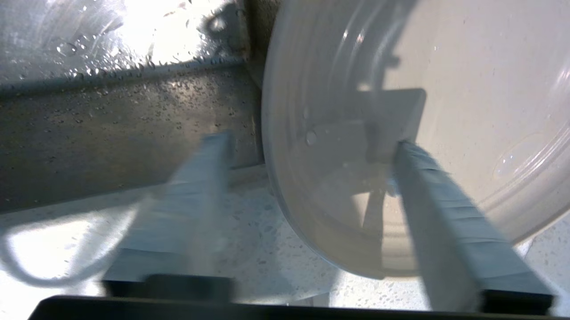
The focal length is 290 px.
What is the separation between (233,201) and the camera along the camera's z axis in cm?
15.3
